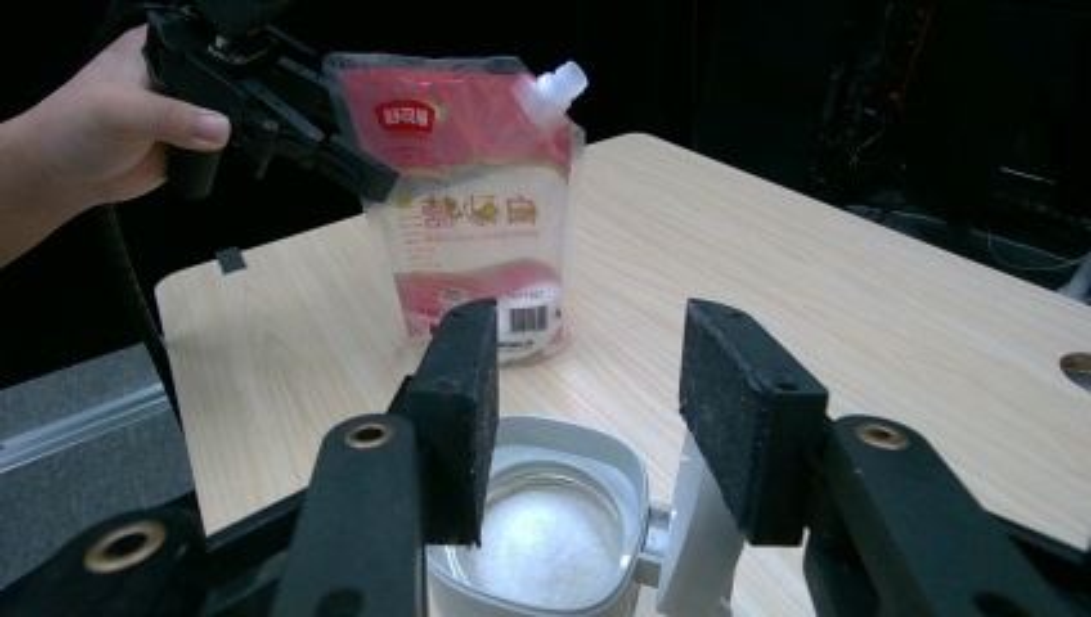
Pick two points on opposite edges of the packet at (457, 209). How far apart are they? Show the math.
Actual span ≈ 13.0 cm
Edge pixels: (363, 207), (571, 212)
Span in the image = sqrt((571 - 363)^2 + (212 - 207)^2) = 208 px
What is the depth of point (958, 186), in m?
1.470
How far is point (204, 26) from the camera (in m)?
0.280
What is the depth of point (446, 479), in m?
0.074
